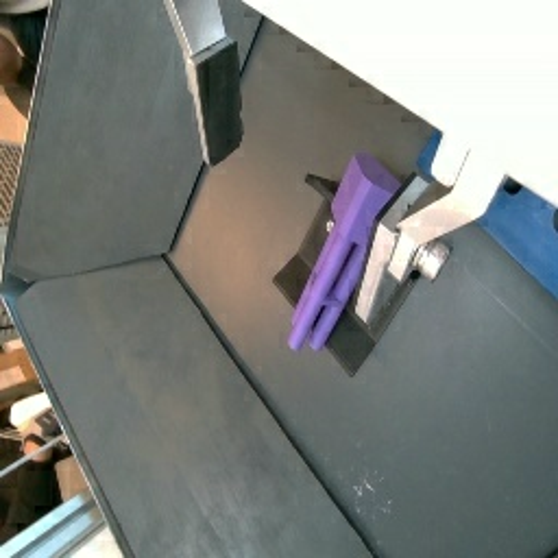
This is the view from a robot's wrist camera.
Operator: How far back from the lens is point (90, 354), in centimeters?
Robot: Around 47.1 centimeters.
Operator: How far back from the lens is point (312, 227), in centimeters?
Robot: Around 39.2 centimeters.
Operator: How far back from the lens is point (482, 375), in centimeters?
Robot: Around 32.4 centimeters.
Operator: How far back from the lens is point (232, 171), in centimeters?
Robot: Around 45.2 centimeters.
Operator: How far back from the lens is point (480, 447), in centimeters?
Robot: Around 33.0 centimeters.
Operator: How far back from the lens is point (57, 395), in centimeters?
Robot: Around 45.1 centimeters.
